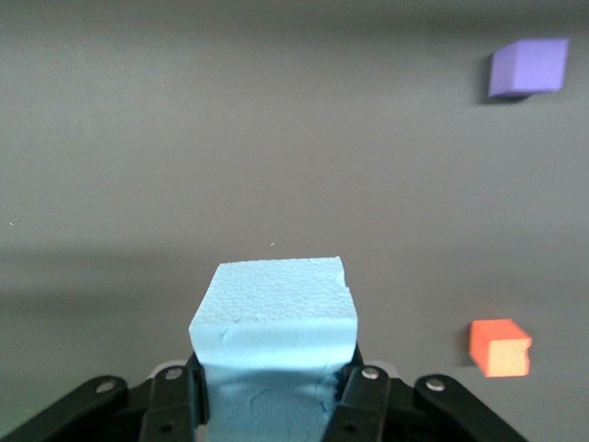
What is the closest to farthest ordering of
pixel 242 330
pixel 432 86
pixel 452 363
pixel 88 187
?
pixel 242 330
pixel 432 86
pixel 88 187
pixel 452 363

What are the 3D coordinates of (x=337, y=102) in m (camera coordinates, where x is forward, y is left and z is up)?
(0.519, -0.059, 0.175)

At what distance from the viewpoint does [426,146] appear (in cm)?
53.0

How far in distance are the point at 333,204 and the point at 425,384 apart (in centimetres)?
45.1

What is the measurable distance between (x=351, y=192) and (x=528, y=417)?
51.5 cm

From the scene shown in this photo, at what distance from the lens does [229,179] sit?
0.547 metres

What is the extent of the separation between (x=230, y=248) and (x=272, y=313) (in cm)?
44.6

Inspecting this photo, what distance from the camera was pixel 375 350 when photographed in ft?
1.979

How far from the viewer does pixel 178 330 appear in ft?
1.984

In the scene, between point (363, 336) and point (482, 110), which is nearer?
point (482, 110)

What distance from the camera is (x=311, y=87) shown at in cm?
51.6

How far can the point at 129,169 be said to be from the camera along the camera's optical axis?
548mm

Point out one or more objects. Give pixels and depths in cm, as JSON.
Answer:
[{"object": "blue block", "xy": [274, 308], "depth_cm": 14.0}, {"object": "orange block", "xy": [500, 346], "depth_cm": 53.0}]

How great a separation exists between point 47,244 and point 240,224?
1.056ft

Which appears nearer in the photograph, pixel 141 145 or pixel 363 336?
pixel 141 145

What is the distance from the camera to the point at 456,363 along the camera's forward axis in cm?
60.4

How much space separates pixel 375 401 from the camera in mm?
100

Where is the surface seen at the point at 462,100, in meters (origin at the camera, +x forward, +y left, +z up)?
(0.514, -0.241, 0.177)
